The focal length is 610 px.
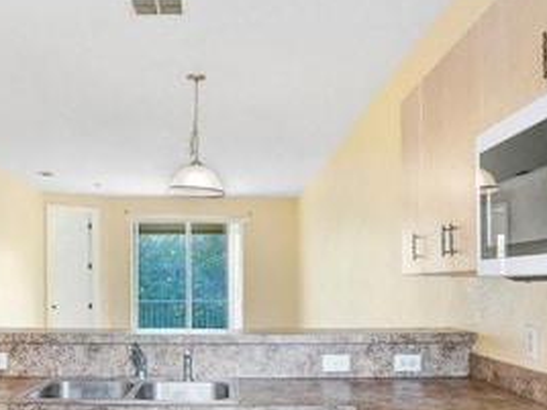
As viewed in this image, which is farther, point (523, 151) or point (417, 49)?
point (417, 49)

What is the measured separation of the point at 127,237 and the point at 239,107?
4736mm

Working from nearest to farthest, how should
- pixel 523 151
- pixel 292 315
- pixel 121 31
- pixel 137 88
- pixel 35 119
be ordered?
pixel 523 151
pixel 121 31
pixel 137 88
pixel 35 119
pixel 292 315

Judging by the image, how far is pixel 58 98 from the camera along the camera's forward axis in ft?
13.2

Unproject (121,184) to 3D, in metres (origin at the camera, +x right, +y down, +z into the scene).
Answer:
(-1.86, -0.23, 7.45)

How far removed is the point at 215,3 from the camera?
2739 millimetres

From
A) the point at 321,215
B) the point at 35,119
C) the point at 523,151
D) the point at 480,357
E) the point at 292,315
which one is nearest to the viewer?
the point at 523,151

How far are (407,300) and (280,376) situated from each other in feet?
3.68

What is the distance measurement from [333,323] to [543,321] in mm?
3663

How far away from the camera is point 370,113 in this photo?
4.33 meters

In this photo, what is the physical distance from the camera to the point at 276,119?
15.2ft

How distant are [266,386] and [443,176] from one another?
42.0 inches

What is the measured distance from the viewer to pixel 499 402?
6.76 ft

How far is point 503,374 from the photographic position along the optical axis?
7.56ft

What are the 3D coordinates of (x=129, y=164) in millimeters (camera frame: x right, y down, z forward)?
(-1451, -390, 6172)

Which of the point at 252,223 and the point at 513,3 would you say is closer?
the point at 513,3

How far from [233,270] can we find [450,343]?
6.23 metres

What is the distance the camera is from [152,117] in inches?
176

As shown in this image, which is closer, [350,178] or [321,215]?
[350,178]

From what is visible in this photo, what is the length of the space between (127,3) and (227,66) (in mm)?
854

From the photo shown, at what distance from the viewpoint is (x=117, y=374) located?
2.54 metres

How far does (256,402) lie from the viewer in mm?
2085

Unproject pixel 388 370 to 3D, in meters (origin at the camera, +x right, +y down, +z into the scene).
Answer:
(0.49, 0.71, 2.59)
